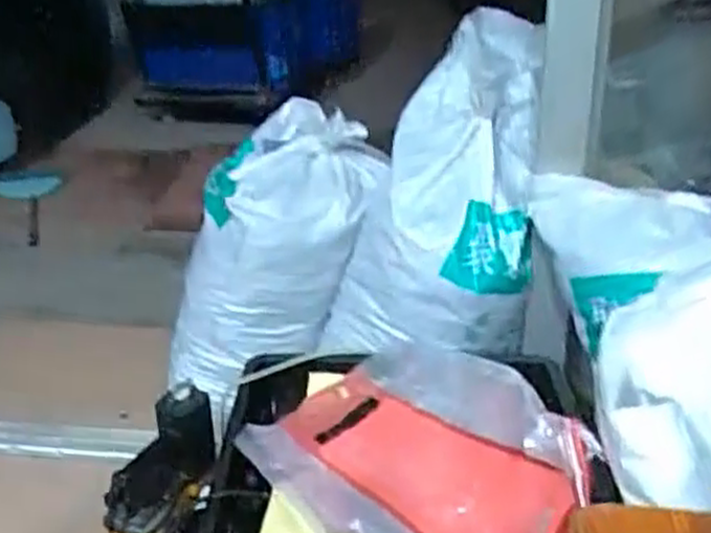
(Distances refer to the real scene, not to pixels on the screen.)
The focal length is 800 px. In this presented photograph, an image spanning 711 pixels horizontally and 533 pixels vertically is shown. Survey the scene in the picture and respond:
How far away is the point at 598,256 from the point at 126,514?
70.8 cm

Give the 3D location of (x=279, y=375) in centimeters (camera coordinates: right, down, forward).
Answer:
(-10.5, 14.7, 107.9)

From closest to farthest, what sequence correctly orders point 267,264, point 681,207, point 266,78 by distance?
point 681,207 < point 267,264 < point 266,78

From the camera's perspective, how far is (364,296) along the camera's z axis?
119.5 centimetres

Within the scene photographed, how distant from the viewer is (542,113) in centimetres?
118.0

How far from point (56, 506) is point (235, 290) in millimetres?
495

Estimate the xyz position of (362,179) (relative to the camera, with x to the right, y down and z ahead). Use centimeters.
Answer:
(0.8, -13.3, 124.0)

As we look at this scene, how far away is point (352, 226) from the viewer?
1.179 metres

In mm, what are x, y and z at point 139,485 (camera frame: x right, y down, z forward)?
(-302, 306, 1088)

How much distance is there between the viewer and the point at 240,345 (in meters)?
1.287

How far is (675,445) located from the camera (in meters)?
0.528

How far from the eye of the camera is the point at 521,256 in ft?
3.612

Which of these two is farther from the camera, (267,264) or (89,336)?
(89,336)

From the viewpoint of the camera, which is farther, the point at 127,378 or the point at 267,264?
the point at 127,378

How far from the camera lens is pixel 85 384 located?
182.2cm

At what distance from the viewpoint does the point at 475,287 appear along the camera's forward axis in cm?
109.9

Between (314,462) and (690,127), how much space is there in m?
0.878

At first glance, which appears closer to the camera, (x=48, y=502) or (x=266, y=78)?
(x=48, y=502)

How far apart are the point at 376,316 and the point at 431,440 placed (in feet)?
0.947

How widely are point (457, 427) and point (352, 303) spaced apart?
36.6 centimetres

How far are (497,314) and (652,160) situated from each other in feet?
1.500

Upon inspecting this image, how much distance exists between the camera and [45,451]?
138.1 cm

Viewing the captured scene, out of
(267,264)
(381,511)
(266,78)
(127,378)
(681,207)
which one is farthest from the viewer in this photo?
(266,78)
